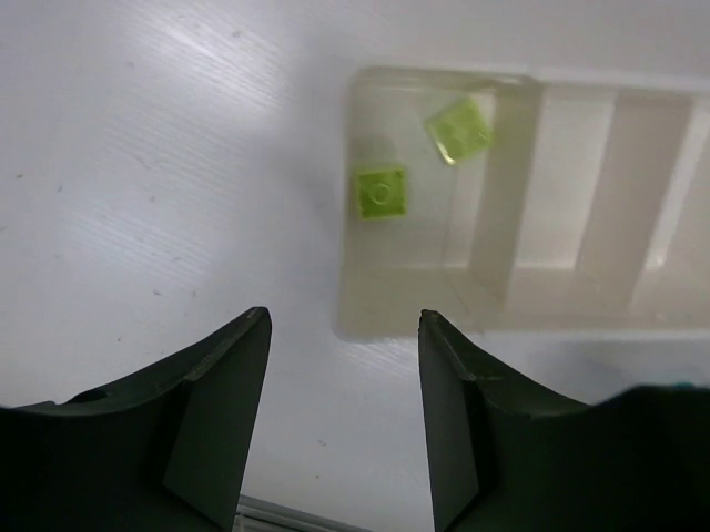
Coming at the small lime brick at (459, 132) from the side nearest the gripper: is that from the left or right in the image?
A. left
B. right
Answer:
A
Suppose you stand behind the camera facing the same way. Which shoulder, right or left, is the white tray at (570, 227) farther from?
A. right
B. left
Answer:
B
If someone wants to set a spoon beside the small lime brick at (459, 132) on the same side as the gripper, which side, right or left, in the camera's view should they use?
A. left
B. right
Answer:
A
